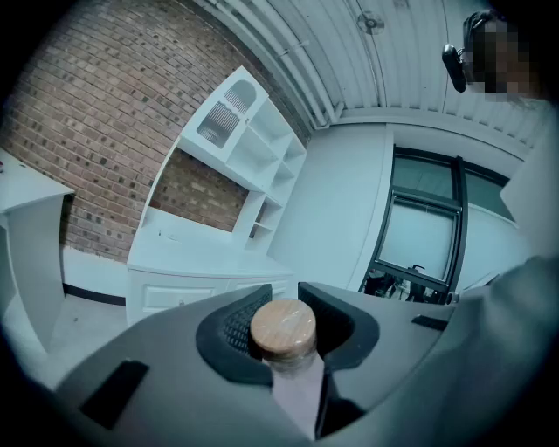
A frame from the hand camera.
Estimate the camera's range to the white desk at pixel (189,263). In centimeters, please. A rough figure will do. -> 45 centimeters
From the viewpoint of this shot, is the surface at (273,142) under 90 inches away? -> Yes
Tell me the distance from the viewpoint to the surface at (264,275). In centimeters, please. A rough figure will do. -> 72 centimeters
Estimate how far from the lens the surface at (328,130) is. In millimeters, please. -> 1624 millimeters
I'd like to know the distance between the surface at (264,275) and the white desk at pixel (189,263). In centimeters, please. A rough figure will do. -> 41 centimeters
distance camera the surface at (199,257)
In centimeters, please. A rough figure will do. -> 55 centimeters
